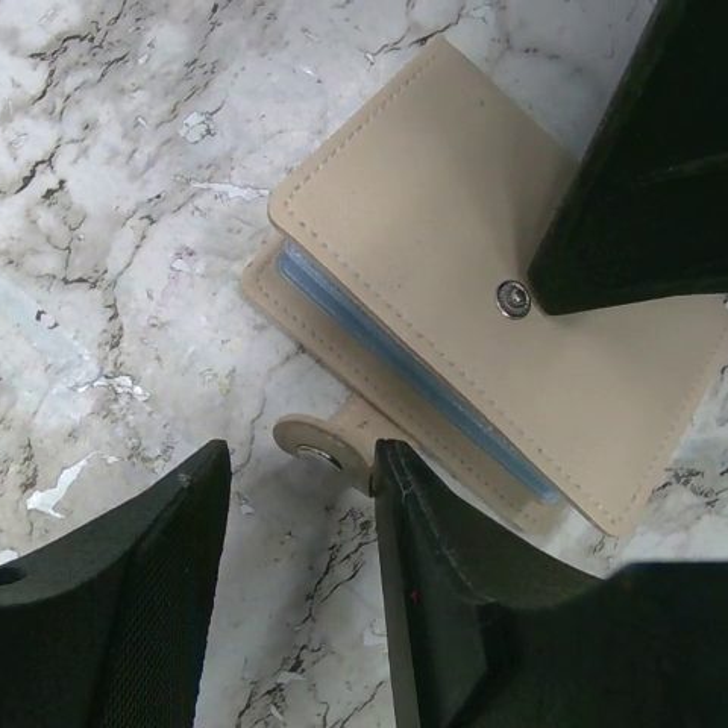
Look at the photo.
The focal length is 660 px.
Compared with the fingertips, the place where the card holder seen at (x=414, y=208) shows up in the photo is higher.
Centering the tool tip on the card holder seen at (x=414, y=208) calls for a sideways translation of 0.025m to the right.
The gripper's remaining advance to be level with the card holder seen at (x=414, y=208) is 0.036m.
